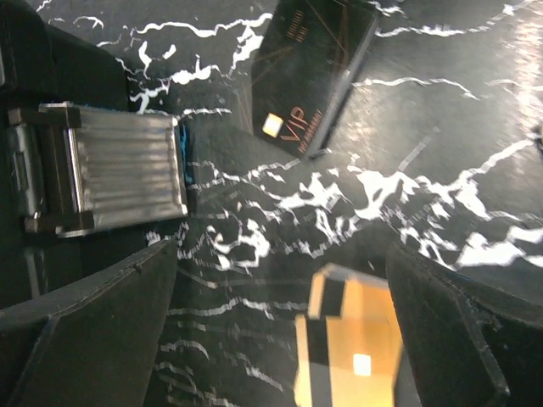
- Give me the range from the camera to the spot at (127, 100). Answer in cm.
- Approximately 26.5 cm.
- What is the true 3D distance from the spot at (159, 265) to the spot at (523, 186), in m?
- Approximately 0.184 m.
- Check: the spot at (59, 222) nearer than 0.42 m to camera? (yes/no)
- Yes.
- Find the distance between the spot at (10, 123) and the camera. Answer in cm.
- Approximately 16.1 cm.
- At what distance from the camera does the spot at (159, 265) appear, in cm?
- Approximately 12.9 cm.
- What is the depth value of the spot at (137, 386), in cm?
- Approximately 11.1 cm.
